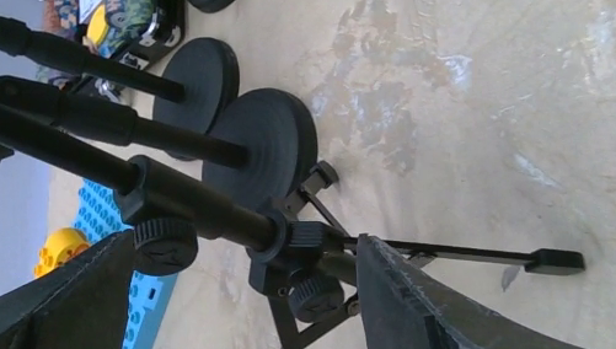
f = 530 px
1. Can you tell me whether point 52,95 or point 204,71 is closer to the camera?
point 52,95
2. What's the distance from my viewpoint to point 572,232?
around 23.9 cm
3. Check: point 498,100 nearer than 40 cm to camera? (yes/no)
yes
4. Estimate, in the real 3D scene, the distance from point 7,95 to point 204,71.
around 20.0 cm
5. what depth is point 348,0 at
around 36.0 cm
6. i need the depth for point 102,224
around 50.2 cm
